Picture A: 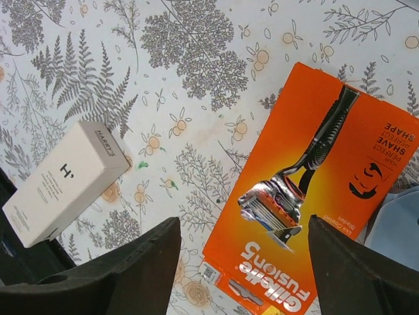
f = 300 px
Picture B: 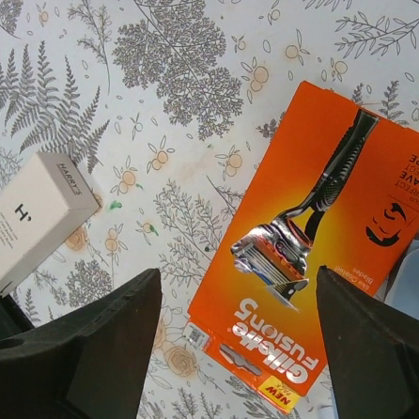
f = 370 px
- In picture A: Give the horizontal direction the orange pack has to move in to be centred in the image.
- left
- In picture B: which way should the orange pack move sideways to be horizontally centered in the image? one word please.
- left
